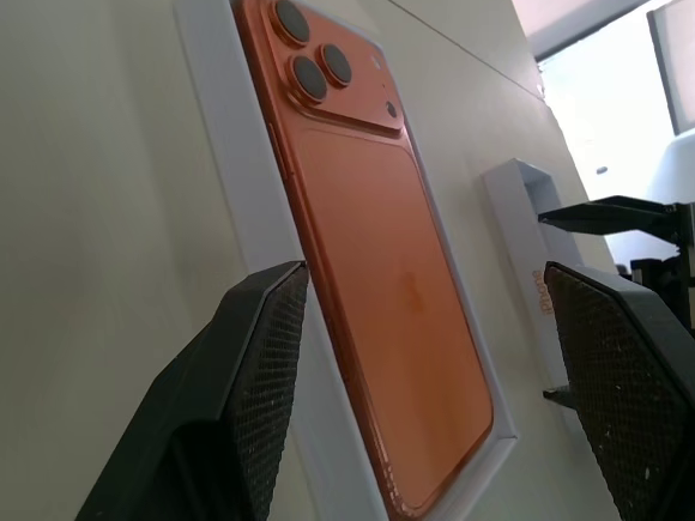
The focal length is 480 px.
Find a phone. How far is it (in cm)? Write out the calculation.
Position in the image: (331, 107)
Endpoints: (300, 5), (446, 487)
Size in pixels = √((446 − 300)² + (487 − 5)²) = 504 px
True size ≈ 17.4 cm
Distance from the camera = focal length × true size ÷ size in pixels = 480 × 17.4 ÷ 504 = 16.6 cm
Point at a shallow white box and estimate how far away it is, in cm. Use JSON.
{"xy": [337, 464], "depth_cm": 12.9}
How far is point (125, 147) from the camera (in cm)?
13.2
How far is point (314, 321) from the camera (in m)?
0.132
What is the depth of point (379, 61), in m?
0.216
